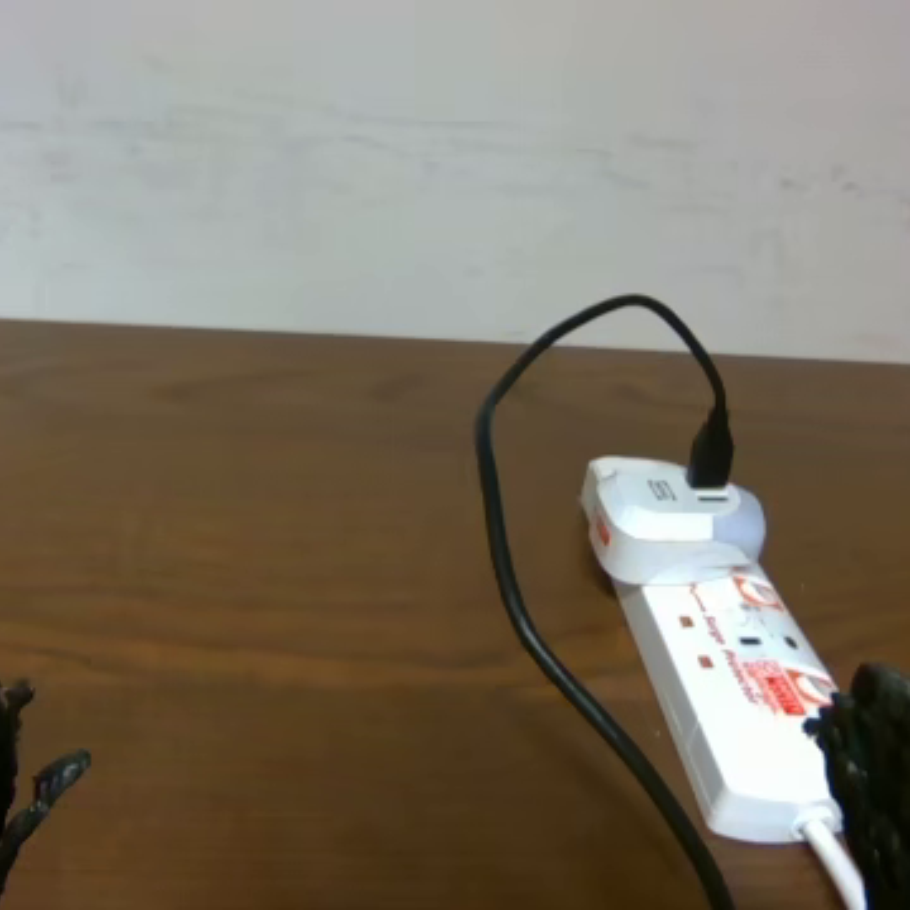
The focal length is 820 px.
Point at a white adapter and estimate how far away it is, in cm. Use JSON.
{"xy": [744, 683], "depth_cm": 30.6}
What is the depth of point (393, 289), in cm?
61.3
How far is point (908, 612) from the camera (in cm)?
39.0
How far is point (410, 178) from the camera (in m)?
0.572
